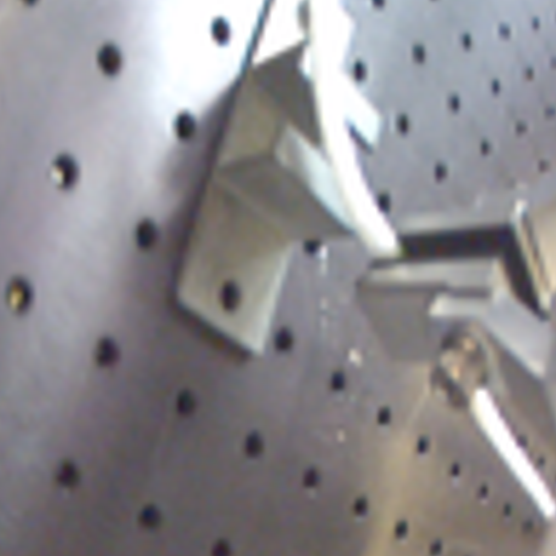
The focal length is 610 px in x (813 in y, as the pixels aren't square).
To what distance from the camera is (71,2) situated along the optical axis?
136 millimetres

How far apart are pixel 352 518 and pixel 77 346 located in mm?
105

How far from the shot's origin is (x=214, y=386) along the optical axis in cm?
16.2

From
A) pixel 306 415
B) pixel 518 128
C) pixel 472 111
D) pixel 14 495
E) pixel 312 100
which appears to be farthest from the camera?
pixel 518 128

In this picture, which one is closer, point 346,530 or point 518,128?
point 346,530

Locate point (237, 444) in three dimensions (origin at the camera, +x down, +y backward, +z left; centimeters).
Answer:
(3.5, -16.7, 1.1)

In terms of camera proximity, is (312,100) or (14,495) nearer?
(14,495)

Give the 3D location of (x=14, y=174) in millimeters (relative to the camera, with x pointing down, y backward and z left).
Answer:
(-18, -128, 60)

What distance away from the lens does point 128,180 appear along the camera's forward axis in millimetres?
147

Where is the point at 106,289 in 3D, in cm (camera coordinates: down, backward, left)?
(0.2, -14.3, 4.2)

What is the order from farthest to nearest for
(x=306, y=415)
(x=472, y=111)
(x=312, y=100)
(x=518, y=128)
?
(x=518, y=128)
(x=472, y=111)
(x=306, y=415)
(x=312, y=100)

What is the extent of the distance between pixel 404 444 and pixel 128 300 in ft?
0.369

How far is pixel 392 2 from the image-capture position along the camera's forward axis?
209mm

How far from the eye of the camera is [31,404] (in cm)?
13.1

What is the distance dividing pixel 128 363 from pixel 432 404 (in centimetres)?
12.3

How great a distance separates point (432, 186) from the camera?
222 mm

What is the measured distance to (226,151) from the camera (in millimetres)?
157

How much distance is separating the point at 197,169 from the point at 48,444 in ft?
0.217

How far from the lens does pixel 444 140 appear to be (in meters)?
0.227

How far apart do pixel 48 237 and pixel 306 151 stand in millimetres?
63

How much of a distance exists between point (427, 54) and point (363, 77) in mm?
36

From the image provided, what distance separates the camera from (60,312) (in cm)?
13.5

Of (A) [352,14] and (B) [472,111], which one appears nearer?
(A) [352,14]
